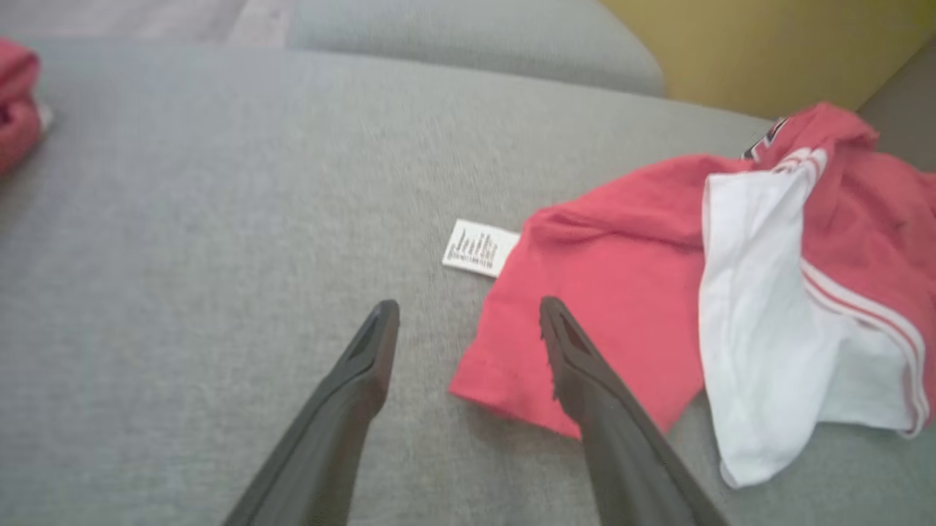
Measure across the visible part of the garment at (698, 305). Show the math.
Actual size ≈ 15.1 cm
Edge pixels: (655, 164), (752, 483)
Size in the image = √((752 - 655)² + (483 - 164)²) = 333 px
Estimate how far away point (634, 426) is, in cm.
6.6
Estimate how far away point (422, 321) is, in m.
0.144
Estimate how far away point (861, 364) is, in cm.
14.9
